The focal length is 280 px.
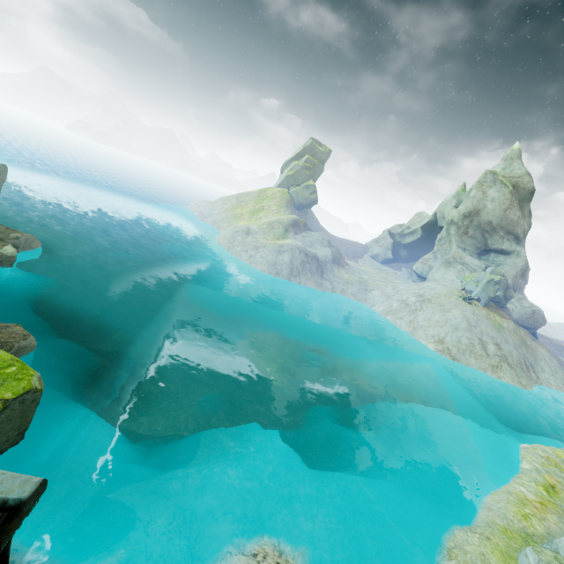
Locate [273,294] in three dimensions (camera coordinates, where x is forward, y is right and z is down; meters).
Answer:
(37.22, -1.10, 1.69)

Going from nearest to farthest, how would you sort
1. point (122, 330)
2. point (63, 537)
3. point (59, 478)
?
1. point (63, 537)
2. point (59, 478)
3. point (122, 330)

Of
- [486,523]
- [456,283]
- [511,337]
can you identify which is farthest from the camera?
[456,283]

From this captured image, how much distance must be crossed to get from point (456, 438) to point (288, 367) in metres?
15.2

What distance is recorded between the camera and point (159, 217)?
6281 centimetres

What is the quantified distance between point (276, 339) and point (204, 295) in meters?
10.2

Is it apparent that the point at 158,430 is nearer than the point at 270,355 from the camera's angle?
Yes

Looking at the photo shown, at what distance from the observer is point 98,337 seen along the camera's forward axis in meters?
27.5

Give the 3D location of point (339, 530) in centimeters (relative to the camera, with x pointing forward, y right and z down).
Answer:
(1077, 221, 948)

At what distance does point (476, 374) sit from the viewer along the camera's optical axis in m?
33.0

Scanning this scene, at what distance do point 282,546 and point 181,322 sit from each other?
84.2 feet

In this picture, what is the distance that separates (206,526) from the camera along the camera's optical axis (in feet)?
31.0

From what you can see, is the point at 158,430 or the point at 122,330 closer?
the point at 158,430

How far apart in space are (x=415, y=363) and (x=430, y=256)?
92.1ft

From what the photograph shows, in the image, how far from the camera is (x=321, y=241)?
50.4m

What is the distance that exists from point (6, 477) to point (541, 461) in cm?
2775

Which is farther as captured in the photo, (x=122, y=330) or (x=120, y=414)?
(x=122, y=330)

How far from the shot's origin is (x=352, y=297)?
4409 centimetres

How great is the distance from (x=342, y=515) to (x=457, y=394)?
25.4m

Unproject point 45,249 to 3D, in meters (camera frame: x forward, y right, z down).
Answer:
(42.06, -35.29, -4.80)

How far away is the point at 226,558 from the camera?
8594 millimetres

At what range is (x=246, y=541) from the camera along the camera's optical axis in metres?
9.23

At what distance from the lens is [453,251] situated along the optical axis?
4869 cm
